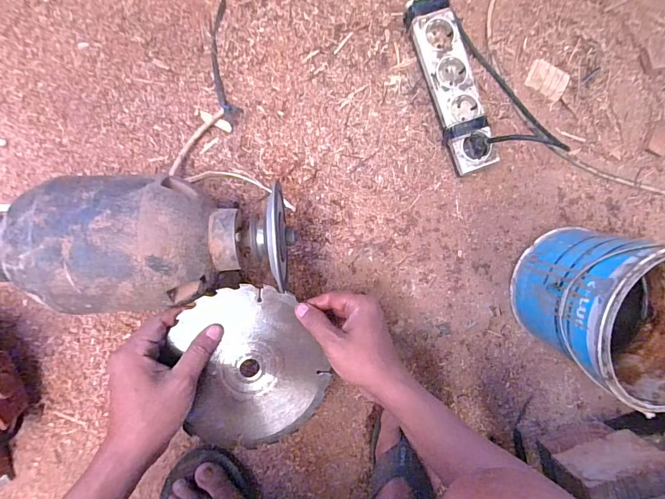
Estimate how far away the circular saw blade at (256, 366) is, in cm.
41.3
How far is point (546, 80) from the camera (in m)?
0.60
